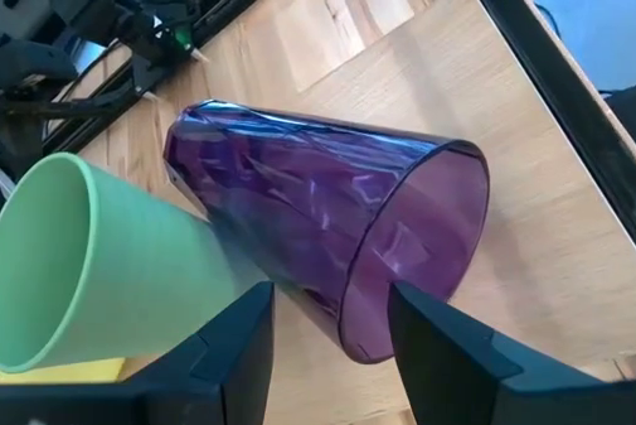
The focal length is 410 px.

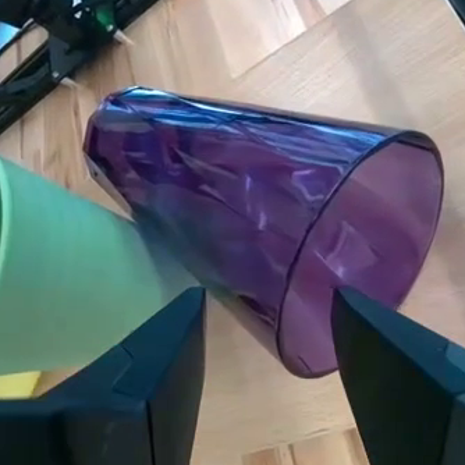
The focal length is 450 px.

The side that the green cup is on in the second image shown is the left.
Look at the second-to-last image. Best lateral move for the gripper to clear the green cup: right.
